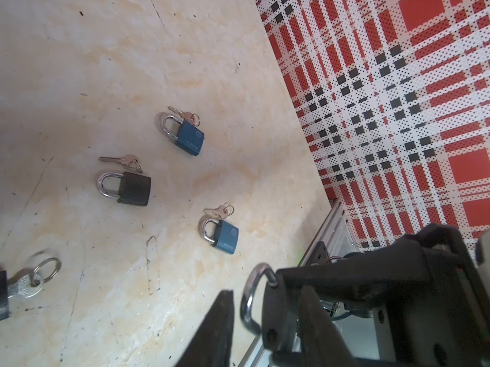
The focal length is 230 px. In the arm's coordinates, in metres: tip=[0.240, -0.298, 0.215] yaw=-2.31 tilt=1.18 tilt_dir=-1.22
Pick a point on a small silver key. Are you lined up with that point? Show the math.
Small silver key: pixel (22, 289)
Spot straight below the gripper: (98, 306)
Offset right in the picture ≈ -0.056 m
Offset up in the picture ≈ 0.013 m
Picture right, in the arm's axes = (cos(yaw), sin(yaw)) = (cos(-2.31), sin(-2.31)) = (-0.674, -0.739)
Picture up, in the arm's axes = (-sin(yaw), cos(yaw)) = (0.739, -0.674)
Move = offset right × picture right + offset up × picture up = -0.056 × (-0.674, -0.739) + 0.013 × (0.739, -0.674) = (0.047, 0.033) m
New position = tip + move = (0.240, -0.298) + (0.047, 0.033) = (0.287, -0.265) m
Length of the move = √(0.047² + 0.033²) = 0.057 m
Lined up (within 0.02 m)? 0.057 ≥ 0.02, so no
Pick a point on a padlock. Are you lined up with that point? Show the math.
Padlock: pixel (190, 137)
Spot straight below the gripper: (98, 306)
Offset right in the picture ≈ 0.049 m
Offset up in the picture ≈ 0.195 m
Picture right, in the arm's axes = (cos(yaw), sin(yaw)) = (cos(-2.31), sin(-2.31)) = (-0.674, -0.739)
Picture up, in the arm's axes = (-sin(yaw), cos(yaw)) = (0.739, -0.674)
Move = offset right × picture right + offset up × picture up = 0.049 × (-0.674, -0.739) + 0.195 × (0.739, -0.674) = (0.111, -0.168) m
New position = tip + move = (0.240, -0.298) + (0.111, -0.168) = (0.351, -0.466) m
Length of the move = √(0.111² + (-0.168)²) = 0.201 m
Lined up (within 0.02 m)? 0.201 ≥ 0.02, so no
